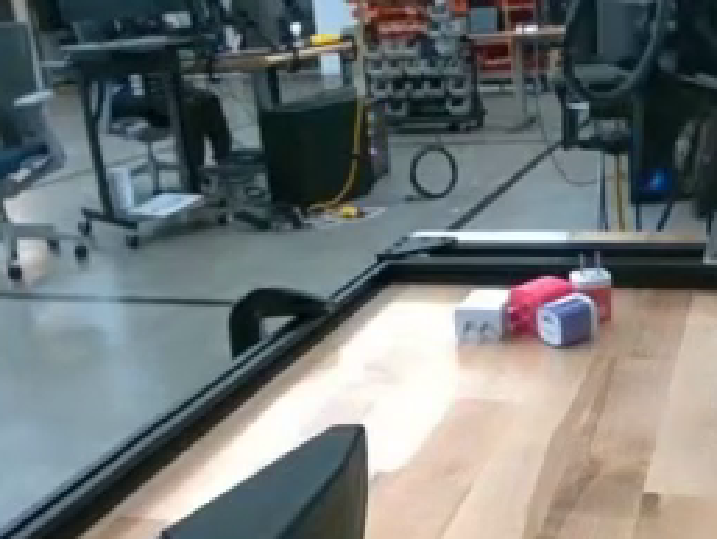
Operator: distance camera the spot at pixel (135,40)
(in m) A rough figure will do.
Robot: That's 3.97 meters.
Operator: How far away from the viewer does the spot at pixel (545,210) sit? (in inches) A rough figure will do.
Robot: I'd estimate 160 inches.
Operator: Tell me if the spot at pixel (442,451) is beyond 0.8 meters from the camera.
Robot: nope
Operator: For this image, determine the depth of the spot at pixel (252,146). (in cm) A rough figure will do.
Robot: Its depth is about 497 centimeters.
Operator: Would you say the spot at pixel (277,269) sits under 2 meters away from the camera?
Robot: nope
